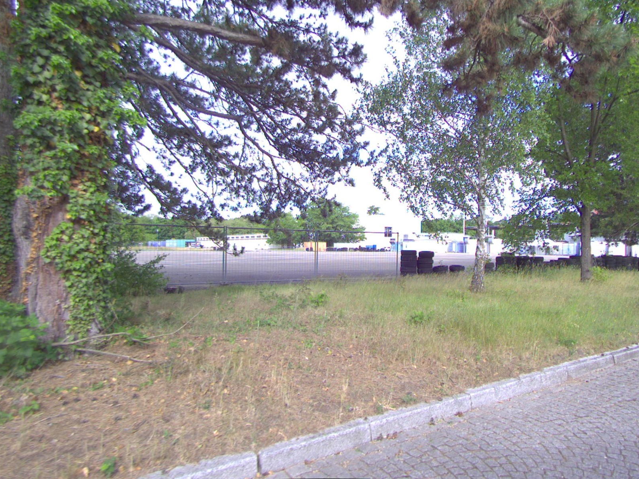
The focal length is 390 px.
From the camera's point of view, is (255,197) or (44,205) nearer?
(44,205)

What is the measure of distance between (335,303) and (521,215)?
480 inches

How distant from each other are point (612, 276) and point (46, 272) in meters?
16.1

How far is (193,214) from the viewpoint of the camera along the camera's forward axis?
37.0 ft

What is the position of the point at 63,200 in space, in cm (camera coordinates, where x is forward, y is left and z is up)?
(381, 242, 35)

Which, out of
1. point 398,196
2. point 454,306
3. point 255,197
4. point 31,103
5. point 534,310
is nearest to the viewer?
point 31,103

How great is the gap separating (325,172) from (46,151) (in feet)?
29.3

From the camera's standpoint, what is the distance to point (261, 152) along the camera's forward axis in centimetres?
1024

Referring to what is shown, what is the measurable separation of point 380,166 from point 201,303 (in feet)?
21.1

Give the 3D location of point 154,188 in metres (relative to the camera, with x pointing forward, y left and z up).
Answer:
(12.00, 4.96, 1.48)

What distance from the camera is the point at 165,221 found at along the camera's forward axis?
11381 millimetres

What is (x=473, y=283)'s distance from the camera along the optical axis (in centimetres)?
1086

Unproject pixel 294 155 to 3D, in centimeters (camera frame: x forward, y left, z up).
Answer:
(1215, 78, 247)

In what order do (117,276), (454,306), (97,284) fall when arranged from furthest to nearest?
(117,276), (454,306), (97,284)

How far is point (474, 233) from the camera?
36.4 ft

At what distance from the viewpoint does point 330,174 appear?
1106 cm

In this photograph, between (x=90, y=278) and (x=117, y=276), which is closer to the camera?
(x=90, y=278)

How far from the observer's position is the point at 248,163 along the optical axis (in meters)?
10.4

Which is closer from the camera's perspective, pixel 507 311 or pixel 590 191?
pixel 507 311

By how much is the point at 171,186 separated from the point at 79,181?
26.6 ft

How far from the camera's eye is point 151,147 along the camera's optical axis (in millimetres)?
9666

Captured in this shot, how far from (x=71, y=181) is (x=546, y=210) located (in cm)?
1528

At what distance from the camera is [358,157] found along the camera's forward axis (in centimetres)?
1007
